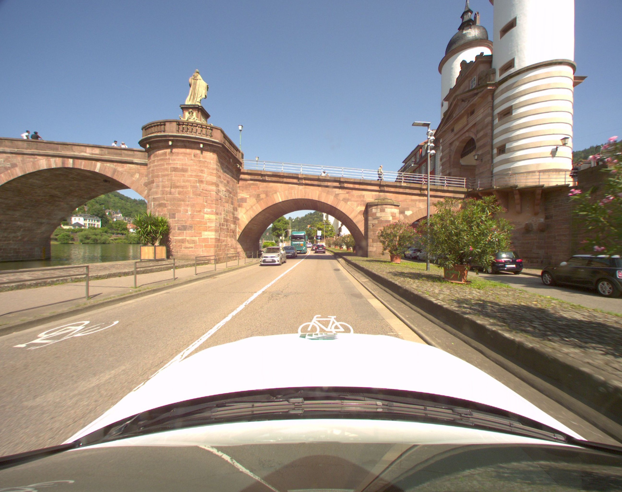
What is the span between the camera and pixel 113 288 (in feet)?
25.1

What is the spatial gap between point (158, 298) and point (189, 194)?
11.2 metres

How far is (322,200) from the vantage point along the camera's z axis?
20857 mm

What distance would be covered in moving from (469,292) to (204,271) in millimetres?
12051

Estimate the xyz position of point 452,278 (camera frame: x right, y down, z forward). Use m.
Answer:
(4.35, 1.04, 7.36)

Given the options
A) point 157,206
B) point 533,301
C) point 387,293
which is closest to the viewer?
point 533,301

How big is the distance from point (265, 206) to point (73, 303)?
16.1 meters

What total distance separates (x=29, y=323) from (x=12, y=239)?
35893mm

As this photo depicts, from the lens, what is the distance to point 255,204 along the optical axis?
69.3 ft

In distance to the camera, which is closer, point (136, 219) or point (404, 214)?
point (136, 219)

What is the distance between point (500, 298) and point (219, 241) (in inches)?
673

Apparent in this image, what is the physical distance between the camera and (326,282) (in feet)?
30.9

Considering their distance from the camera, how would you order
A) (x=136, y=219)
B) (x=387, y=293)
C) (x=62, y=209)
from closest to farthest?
(x=387, y=293) → (x=136, y=219) → (x=62, y=209)

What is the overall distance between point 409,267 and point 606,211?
9.82 meters

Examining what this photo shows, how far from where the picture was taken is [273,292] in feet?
24.6

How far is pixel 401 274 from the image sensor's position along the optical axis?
8723 millimetres

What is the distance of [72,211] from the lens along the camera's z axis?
29.6 meters

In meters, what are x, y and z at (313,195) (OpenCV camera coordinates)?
(-0.18, -4.34, 20.93)

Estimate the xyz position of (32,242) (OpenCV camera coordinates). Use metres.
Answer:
(-34.20, -0.31, 28.18)

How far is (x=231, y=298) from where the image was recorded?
6.84 metres

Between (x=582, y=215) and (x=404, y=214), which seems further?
(x=404, y=214)

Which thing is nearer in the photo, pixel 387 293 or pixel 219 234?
pixel 387 293

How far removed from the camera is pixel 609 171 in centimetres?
240
